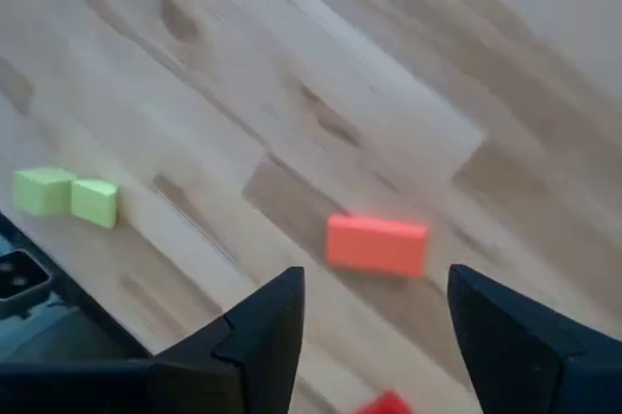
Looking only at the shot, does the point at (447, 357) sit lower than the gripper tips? yes
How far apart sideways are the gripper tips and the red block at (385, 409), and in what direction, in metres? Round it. 0.02 m right
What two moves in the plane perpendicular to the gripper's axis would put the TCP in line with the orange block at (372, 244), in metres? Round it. 0.01 m right / 0.04 m down
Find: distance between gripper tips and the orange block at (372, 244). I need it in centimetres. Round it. 13 cm
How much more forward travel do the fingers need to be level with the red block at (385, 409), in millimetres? 116 mm
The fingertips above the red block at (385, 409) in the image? yes
